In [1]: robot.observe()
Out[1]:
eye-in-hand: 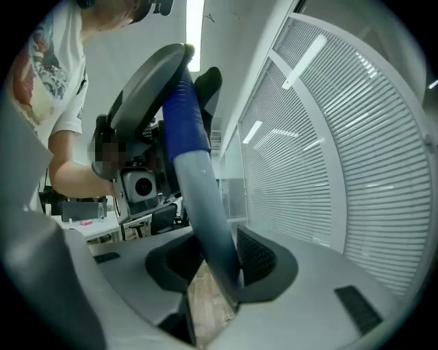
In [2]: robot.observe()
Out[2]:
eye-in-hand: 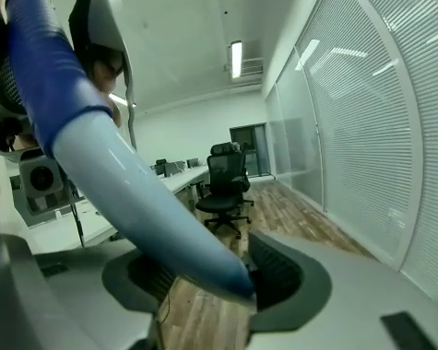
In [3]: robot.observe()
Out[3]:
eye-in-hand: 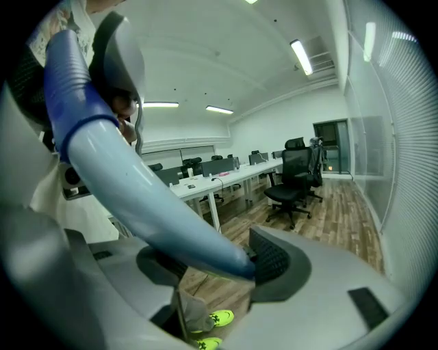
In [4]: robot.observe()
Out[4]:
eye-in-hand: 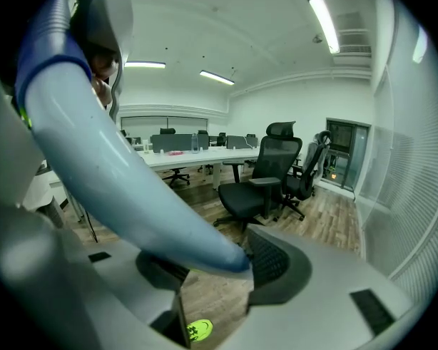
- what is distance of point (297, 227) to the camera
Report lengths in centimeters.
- 115.1 cm
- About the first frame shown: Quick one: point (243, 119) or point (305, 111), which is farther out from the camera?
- point (243, 119)
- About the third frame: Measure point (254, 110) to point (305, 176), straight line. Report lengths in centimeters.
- 400.4 cm
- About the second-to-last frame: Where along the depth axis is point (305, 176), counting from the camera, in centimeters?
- 105.2 cm
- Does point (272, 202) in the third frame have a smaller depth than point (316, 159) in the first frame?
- no
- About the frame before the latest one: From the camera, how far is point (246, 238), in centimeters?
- 125.0 cm
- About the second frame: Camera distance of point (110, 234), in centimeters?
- 60.9 cm
